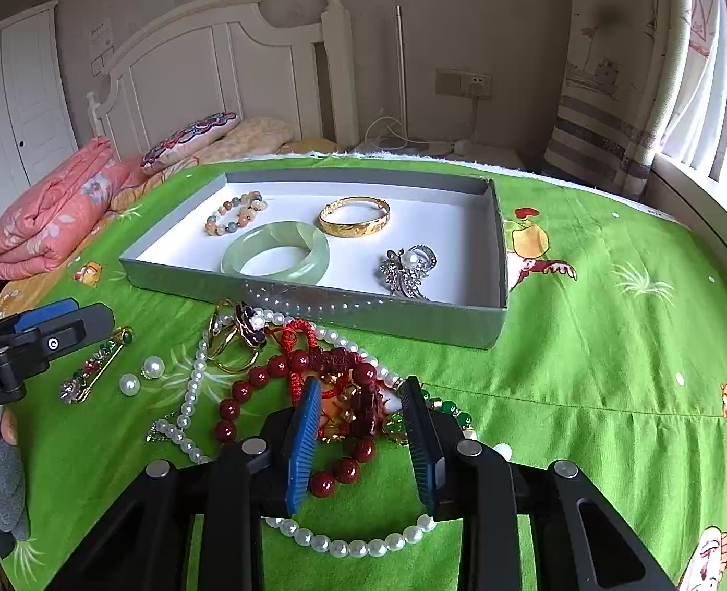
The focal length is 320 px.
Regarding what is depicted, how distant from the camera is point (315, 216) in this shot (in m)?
0.28

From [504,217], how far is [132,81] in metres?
1.68

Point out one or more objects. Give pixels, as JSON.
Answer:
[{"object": "grey tray", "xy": [497, 255]}, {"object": "pearl necklace", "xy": [358, 550]}, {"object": "dark flower", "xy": [235, 339]}, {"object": "red bead bracelet", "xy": [275, 371]}]

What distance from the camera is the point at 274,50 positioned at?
0.83 m

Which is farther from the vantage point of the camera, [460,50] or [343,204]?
[460,50]

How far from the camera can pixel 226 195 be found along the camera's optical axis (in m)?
0.33

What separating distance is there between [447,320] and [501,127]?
3.202 feet

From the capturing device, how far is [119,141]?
1.21m

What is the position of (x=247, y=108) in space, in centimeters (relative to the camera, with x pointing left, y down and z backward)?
(42.5, -70.0, -99.6)

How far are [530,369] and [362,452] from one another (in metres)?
0.10

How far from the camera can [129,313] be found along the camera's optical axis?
0.687ft

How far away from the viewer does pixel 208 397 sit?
0.15 meters

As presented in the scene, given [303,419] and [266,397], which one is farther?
[266,397]

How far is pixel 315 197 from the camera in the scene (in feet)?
1.02

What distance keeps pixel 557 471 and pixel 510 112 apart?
3.477 feet

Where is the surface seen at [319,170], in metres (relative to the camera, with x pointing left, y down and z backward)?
(0.044, -0.126, -0.304)

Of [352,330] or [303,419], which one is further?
[352,330]

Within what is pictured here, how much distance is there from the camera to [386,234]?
0.825 feet
